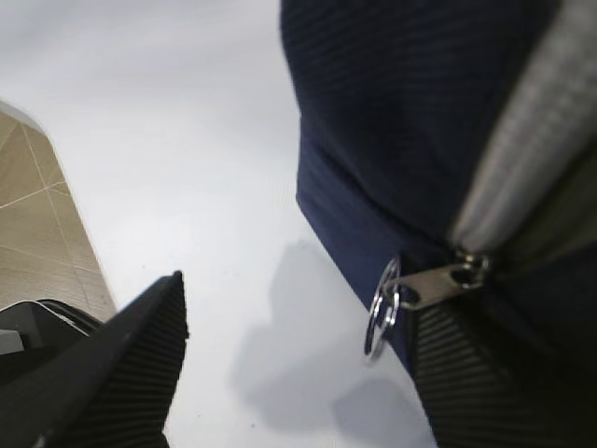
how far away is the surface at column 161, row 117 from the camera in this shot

I'd say 21.8 cm.

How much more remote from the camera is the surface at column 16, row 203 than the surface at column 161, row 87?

Estimated 78.3 cm.

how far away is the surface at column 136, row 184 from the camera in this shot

It's 20.3 cm away.

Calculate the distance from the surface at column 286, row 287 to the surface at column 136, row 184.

It comes to 8.2 cm.

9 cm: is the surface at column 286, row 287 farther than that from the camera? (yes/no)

Yes

